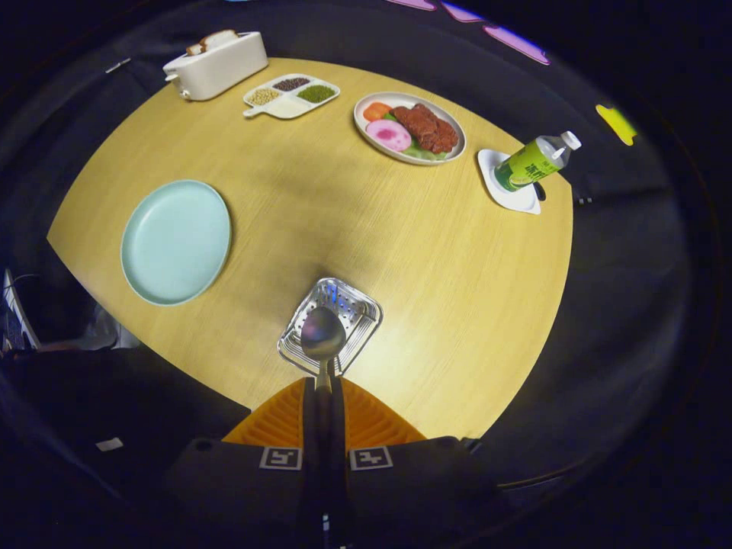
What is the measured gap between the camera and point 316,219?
1.105 ft

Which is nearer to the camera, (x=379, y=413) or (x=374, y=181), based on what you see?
(x=379, y=413)

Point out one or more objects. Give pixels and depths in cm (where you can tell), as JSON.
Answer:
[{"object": "white coaster", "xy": [511, 196], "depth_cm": 38.7}, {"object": "spoon", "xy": [322, 335]}, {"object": "wooden table", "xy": [320, 221], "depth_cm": 33.8}]

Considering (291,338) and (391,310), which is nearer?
(291,338)

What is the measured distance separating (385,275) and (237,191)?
265mm

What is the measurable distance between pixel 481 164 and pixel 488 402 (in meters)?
0.478

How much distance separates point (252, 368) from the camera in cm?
29.9

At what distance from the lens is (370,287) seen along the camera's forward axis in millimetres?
335

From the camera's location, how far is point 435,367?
334 mm

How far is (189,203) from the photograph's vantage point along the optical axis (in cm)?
30.1

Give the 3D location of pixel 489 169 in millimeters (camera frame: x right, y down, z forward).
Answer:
(239, -222, 387)

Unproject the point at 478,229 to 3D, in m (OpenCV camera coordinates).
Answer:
(0.185, -0.083, 0.373)

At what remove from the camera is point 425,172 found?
0.373 meters

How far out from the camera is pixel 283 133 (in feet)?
1.144

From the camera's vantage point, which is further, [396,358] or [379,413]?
[396,358]

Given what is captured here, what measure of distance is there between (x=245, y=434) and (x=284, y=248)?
28.7 centimetres

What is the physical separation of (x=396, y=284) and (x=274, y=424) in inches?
10.90

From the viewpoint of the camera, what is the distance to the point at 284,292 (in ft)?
1.046
